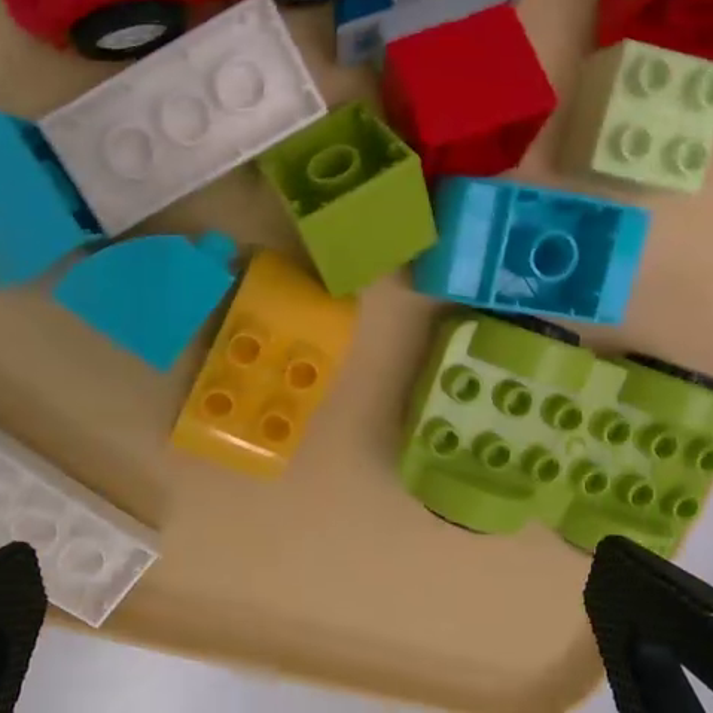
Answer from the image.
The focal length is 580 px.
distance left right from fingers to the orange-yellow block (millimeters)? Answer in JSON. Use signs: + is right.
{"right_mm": -10}
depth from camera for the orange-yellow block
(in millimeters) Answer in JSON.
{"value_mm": 153}
